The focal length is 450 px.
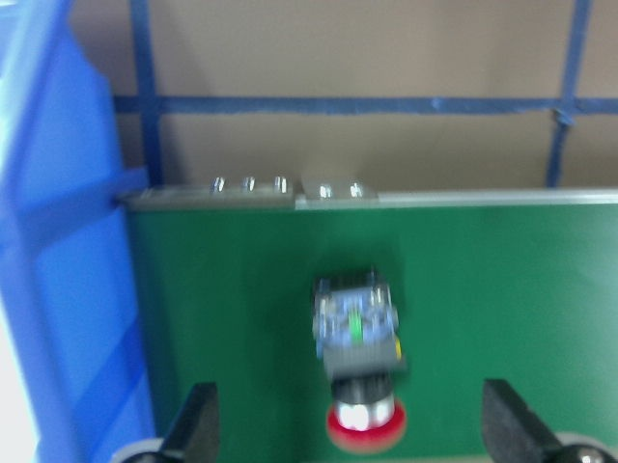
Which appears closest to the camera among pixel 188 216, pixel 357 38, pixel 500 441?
pixel 500 441

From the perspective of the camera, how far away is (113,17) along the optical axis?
0.871 ft

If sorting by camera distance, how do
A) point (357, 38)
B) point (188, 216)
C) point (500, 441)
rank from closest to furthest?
point (500, 441), point (188, 216), point (357, 38)

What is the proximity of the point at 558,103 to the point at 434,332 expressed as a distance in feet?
0.584

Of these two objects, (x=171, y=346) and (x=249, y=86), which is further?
(x=249, y=86)

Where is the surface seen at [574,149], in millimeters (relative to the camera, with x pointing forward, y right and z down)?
(302, 177, -56)

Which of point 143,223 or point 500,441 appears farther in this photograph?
point 143,223

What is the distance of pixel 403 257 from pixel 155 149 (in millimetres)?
169

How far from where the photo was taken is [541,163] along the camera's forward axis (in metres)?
0.304

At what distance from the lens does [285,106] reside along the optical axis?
28.6 cm

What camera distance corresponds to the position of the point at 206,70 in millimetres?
277

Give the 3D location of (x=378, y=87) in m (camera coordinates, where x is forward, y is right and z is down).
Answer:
(0.286, 0.043, -0.094)

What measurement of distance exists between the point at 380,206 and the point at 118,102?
17.6 centimetres

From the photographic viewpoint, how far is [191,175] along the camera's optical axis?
11.43 inches

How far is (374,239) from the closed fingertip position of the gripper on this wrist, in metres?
0.089

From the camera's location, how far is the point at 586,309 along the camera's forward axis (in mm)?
240

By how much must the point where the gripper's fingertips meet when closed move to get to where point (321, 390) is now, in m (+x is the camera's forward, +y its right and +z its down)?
(0.083, -0.007, 0.028)

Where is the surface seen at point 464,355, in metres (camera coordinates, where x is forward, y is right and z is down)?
(0.243, 0.083, 0.066)

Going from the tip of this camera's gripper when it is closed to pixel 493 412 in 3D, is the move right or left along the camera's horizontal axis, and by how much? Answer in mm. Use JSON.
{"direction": "right", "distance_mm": 43}

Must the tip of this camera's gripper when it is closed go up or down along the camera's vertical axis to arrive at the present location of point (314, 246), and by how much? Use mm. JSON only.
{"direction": "up", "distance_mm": 51}

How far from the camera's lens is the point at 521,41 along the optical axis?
28.3cm

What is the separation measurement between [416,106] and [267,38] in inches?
4.08

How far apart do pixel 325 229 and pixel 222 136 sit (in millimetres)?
107

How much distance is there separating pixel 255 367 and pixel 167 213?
3.66 inches

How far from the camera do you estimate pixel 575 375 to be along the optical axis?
24.8 centimetres

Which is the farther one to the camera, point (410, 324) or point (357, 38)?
point (357, 38)

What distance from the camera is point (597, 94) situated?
293 millimetres
